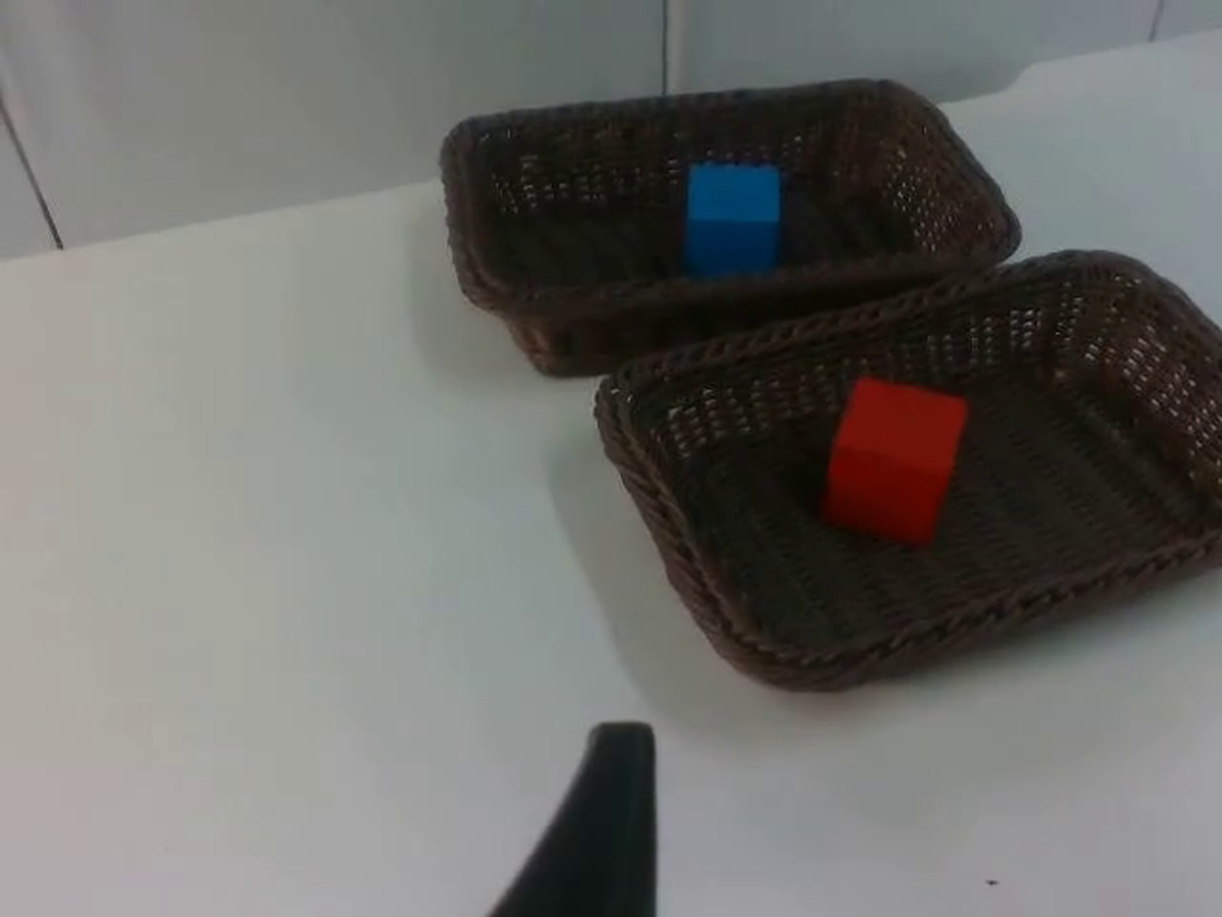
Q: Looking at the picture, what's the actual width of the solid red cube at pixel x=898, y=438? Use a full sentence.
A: To grasp the solid red cube at pixel x=898, y=438, the gripper must open about 0.050 meters.
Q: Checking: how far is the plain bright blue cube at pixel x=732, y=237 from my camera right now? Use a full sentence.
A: The plain bright blue cube at pixel x=732, y=237 has a depth from the camera of 0.623 meters.
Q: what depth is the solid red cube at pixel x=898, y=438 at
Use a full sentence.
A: The camera sees the solid red cube at pixel x=898, y=438 at a depth of 0.505 meters.
